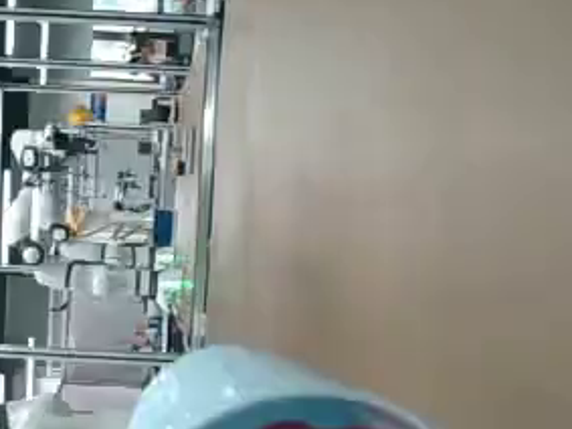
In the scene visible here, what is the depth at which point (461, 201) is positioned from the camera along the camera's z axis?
43.0 cm

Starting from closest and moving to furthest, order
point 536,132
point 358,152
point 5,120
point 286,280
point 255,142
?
point 536,132 < point 358,152 < point 286,280 < point 255,142 < point 5,120

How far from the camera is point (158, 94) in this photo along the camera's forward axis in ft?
15.996

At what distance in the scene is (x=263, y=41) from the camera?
1.253 metres

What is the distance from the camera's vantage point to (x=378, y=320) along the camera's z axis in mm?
558

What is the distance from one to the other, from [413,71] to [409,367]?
0.188 meters

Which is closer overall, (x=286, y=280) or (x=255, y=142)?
(x=286, y=280)

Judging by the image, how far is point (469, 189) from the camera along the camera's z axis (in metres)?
0.423

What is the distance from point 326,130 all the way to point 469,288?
37.6cm

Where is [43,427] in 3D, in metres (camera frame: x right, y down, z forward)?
(-0.404, 0.356, 1.241)

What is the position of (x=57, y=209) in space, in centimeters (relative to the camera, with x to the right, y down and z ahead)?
(-102.7, -2.5, 342.3)

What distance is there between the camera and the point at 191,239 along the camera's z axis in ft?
10.262

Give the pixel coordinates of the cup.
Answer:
[207,405]

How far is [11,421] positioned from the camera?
1.280m

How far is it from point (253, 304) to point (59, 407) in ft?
1.334

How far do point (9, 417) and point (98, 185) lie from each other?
4.232 metres

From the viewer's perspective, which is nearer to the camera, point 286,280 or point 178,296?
point 286,280

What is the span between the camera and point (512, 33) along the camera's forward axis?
1.275 ft
